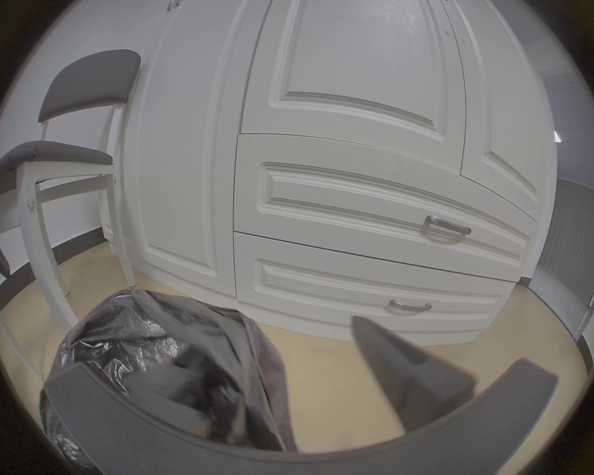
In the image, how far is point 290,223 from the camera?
0.925 feet

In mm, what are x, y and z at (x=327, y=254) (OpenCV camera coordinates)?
(56, 29, 289)

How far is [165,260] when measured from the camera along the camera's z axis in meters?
0.387

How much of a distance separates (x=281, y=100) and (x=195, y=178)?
0.224 metres

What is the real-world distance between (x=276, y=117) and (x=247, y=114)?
53mm

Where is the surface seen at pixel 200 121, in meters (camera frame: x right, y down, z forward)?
(-0.190, -0.231, 0.243)

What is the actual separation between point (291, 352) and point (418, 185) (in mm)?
436

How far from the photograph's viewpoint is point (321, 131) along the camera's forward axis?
222 mm

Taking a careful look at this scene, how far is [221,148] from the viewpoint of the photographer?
0.841ft

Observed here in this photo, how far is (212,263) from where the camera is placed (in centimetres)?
35.2

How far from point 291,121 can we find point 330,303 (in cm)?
35.5

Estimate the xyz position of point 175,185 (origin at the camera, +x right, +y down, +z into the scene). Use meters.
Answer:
(-0.276, -0.119, 0.301)

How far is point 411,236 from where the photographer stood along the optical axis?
0.812 ft

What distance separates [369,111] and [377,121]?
0.74 inches

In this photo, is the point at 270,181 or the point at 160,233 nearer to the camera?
the point at 270,181

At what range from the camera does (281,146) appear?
23.9 centimetres

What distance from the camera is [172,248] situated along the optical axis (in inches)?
14.47

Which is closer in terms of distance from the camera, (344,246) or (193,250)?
(344,246)

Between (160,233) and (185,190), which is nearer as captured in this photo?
(185,190)

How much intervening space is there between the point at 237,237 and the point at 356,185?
241 millimetres

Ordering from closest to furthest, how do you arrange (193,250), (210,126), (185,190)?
(210,126) < (185,190) < (193,250)

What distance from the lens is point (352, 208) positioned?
253 mm

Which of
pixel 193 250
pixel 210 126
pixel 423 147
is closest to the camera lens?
pixel 423 147
